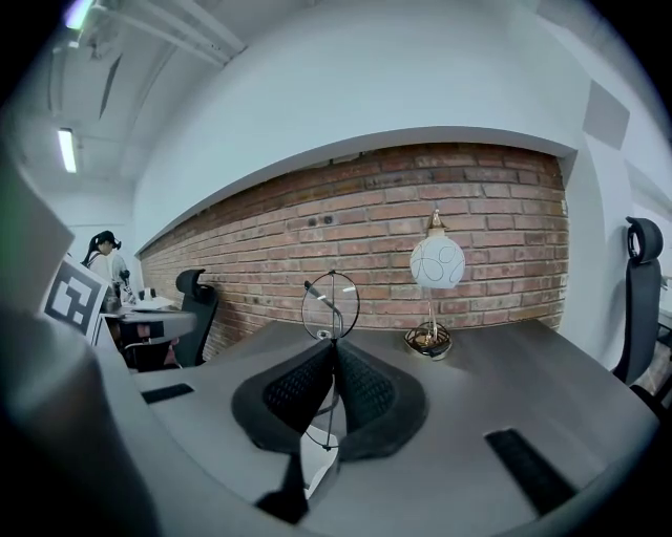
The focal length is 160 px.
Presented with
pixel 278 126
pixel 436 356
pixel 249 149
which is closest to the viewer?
pixel 436 356

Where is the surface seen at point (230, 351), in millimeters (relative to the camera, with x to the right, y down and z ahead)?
(-382, 308, 472)

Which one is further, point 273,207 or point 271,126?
point 273,207

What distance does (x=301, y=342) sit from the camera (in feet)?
1.79

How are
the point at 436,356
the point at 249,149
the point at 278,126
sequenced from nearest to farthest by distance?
the point at 436,356 → the point at 278,126 → the point at 249,149

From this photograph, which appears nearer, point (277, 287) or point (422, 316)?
point (422, 316)

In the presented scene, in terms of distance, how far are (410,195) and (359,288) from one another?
0.39m

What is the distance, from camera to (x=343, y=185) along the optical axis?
0.57m

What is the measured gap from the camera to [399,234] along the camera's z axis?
53.4 centimetres

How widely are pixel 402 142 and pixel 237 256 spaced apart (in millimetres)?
936

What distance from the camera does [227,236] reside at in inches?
32.60

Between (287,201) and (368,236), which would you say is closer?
(368,236)

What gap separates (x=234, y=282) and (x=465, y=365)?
1.10m

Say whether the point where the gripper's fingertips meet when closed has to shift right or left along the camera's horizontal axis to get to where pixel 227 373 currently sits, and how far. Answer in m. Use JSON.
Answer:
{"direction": "left", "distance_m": 0.313}

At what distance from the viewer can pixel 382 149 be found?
1.656ft

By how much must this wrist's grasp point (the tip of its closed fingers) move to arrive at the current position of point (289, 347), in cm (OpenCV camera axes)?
(-15.9, 23.5, 40.9)

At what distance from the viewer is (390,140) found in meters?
0.41

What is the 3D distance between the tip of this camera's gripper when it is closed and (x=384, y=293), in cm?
50.6

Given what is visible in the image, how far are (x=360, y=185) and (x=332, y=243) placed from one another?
250mm

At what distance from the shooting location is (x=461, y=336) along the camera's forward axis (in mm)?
443

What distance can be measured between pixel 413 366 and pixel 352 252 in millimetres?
427

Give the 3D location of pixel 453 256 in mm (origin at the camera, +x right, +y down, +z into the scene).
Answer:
(250, -22, 294)

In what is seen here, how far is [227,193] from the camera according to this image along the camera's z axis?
2.251ft

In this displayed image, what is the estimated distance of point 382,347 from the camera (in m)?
0.48

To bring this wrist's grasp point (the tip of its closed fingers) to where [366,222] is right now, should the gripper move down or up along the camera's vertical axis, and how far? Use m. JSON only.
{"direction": "up", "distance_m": 0.215}

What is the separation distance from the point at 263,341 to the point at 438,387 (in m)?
0.59

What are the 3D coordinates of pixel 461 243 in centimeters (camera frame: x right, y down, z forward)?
(43.6, -8.0, 46.5)
